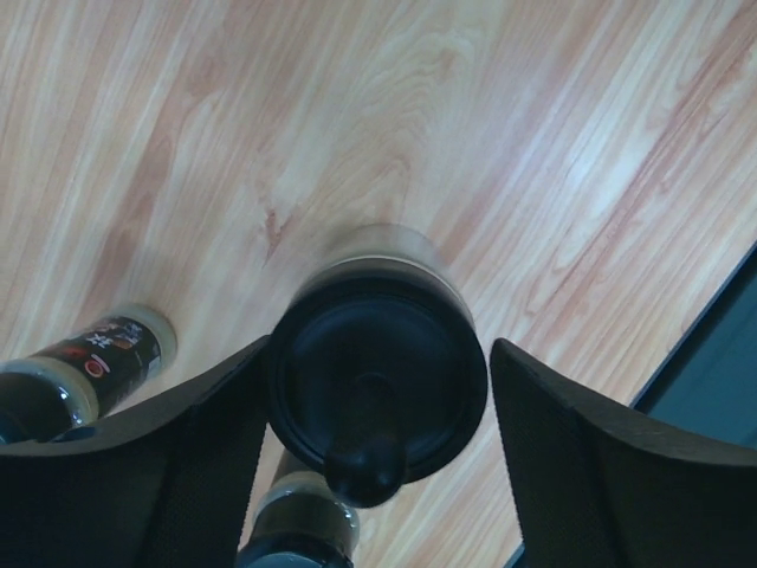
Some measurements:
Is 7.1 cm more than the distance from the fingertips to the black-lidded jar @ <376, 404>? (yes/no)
Yes

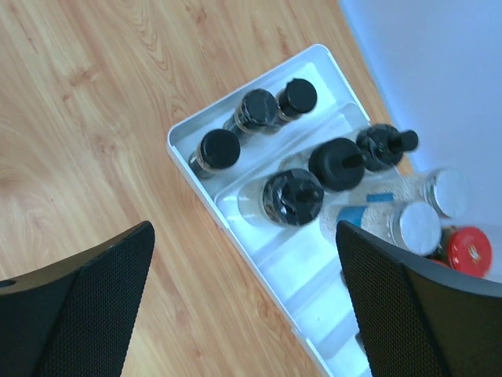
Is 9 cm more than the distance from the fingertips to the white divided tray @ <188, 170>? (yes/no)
No

